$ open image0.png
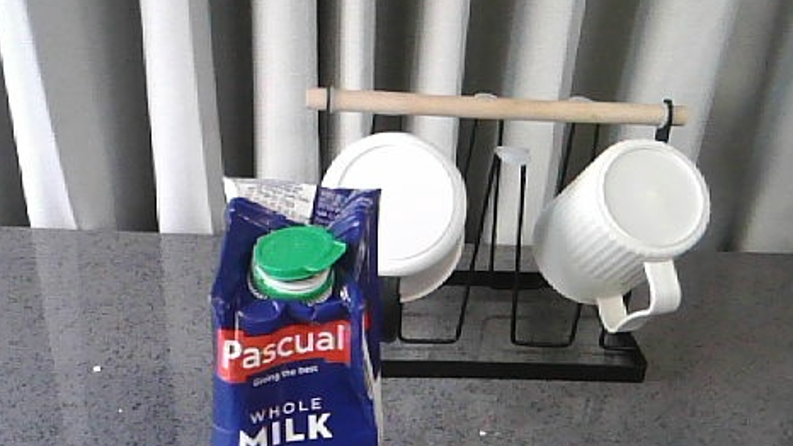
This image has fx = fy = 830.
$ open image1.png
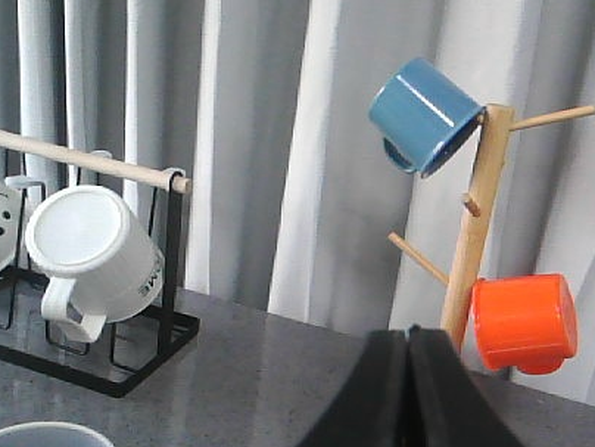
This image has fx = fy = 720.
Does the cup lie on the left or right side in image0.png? right
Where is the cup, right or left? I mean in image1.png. left
